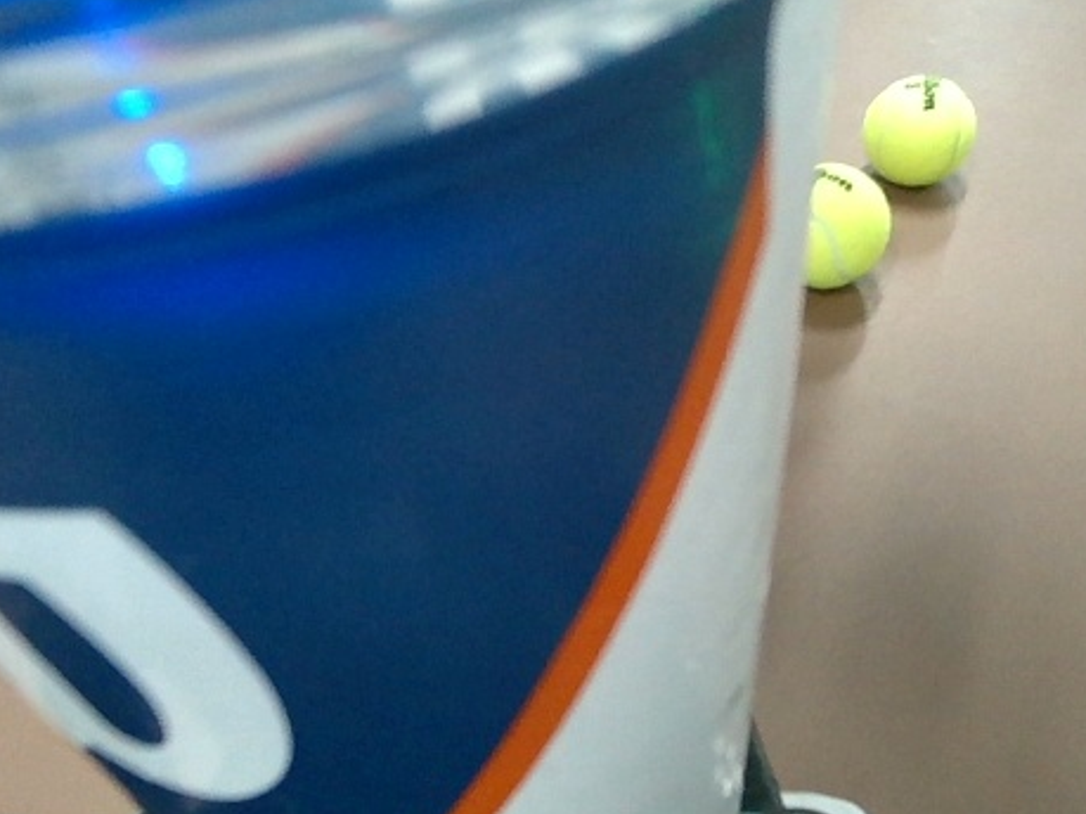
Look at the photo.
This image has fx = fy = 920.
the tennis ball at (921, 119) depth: 0.549 metres
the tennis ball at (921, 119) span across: 0.065 metres
